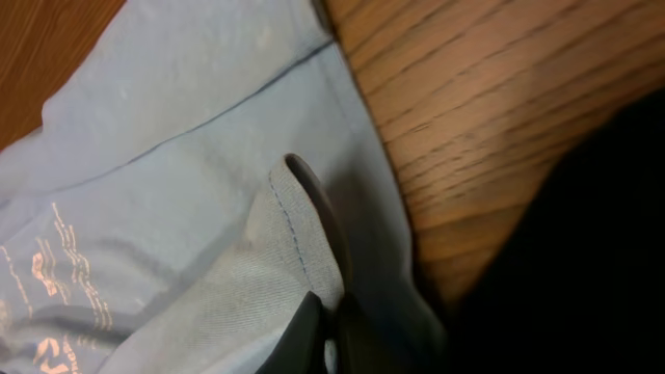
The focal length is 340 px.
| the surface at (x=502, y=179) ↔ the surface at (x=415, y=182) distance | 2.9 centimeters |
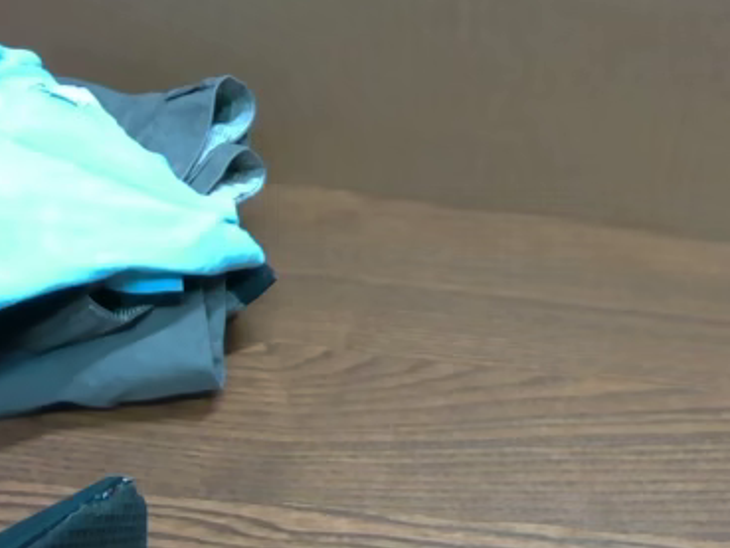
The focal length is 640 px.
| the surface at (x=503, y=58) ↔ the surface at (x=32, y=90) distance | 34.7 centimeters |
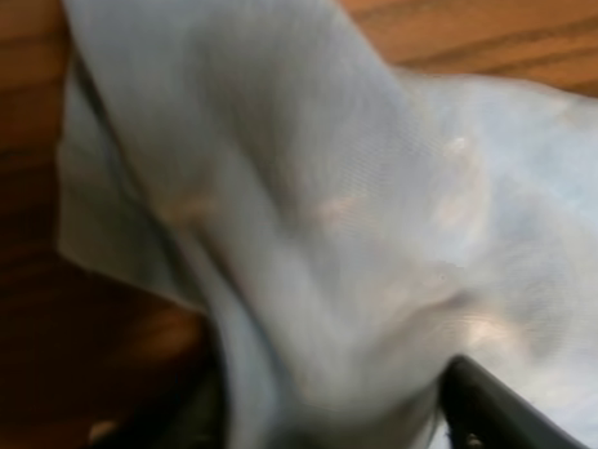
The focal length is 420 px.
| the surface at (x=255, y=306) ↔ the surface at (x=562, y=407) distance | 10.0 centimeters |
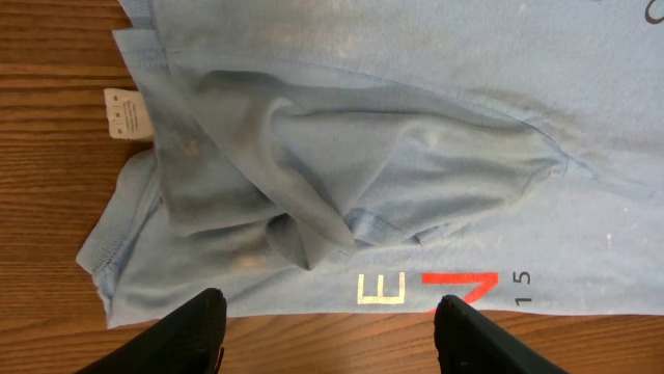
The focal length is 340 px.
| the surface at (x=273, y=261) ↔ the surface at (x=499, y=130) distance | 15.9 centimeters |
